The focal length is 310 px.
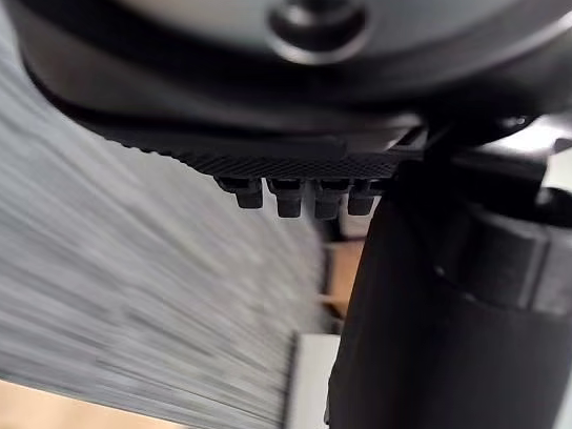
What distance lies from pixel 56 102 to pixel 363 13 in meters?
0.055

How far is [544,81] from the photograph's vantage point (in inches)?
1.64

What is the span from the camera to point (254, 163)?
0.257 feet

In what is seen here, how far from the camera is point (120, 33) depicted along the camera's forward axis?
0.153 feet

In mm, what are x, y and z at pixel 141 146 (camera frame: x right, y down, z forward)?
(-30, -14, 69)

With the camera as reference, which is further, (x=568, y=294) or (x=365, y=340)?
(x=365, y=340)

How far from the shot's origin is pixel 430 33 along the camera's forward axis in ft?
0.130

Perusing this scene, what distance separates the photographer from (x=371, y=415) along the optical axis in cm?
6.1

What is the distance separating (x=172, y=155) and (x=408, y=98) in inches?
1.99

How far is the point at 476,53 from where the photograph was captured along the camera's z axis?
39 millimetres

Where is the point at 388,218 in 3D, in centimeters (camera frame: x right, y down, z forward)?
(2.0, 0.1, 6.0)

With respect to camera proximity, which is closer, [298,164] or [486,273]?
[486,273]

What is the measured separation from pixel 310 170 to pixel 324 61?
0.031 metres

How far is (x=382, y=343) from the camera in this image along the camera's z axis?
0.059m

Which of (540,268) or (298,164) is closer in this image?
(540,268)

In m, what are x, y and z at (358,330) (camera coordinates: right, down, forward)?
(0.016, 0.026, 0.067)

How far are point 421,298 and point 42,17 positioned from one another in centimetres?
7.1

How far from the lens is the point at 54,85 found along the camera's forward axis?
0.057m

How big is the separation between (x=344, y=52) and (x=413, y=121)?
0.015 m

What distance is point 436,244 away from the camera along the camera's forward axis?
0.051 meters
